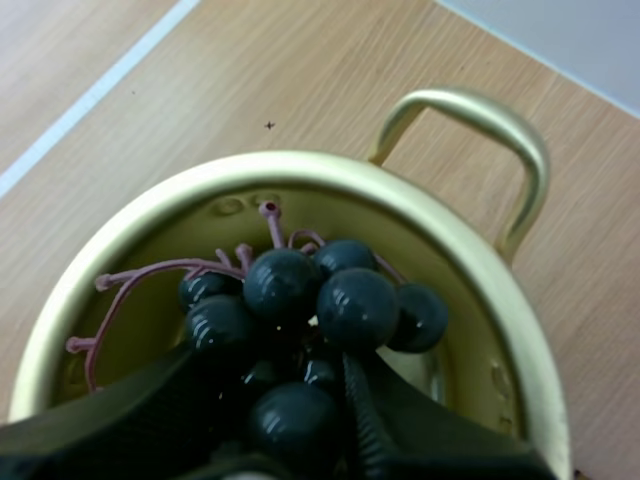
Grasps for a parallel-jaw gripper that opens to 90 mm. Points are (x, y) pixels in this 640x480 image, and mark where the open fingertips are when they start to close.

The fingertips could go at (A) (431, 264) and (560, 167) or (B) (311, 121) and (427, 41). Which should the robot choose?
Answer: A

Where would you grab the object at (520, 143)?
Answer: [[375, 105], [559, 284]]

